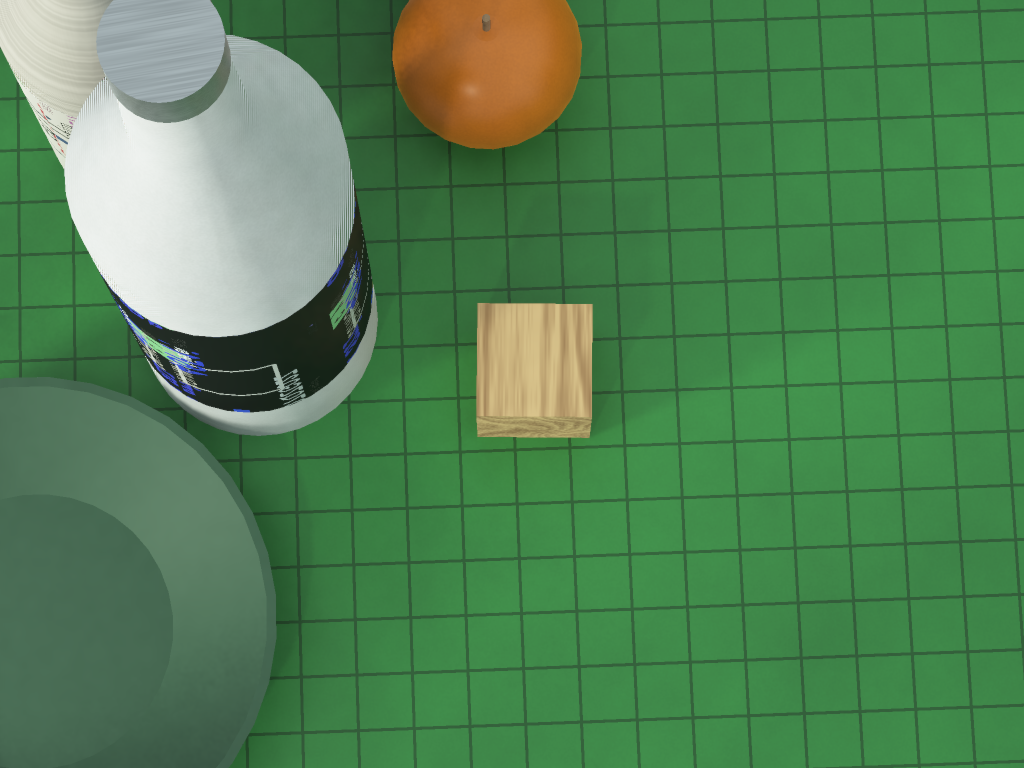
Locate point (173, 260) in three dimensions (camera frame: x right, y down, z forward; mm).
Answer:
(-88, -32, 854)

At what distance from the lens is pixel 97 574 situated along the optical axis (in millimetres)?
1040

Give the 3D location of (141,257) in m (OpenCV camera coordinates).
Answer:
(-0.097, -0.033, 0.858)

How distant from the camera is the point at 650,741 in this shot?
40.68 inches

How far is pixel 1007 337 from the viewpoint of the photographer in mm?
1059

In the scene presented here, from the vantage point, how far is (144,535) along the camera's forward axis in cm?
104.1

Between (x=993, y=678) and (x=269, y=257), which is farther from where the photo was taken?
(x=993, y=678)

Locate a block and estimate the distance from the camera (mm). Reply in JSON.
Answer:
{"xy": [534, 370], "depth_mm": 1020}

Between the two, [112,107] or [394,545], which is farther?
[394,545]

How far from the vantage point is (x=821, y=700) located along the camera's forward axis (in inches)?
40.78

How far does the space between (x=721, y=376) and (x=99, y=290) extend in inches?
7.98

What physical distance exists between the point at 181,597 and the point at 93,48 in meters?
0.20

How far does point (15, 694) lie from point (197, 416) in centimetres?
10.5

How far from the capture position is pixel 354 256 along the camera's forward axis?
934 millimetres

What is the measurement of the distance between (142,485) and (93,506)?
19 mm

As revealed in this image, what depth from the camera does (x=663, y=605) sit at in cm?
104.2

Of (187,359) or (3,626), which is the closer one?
(187,359)

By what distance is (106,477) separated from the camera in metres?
1.04
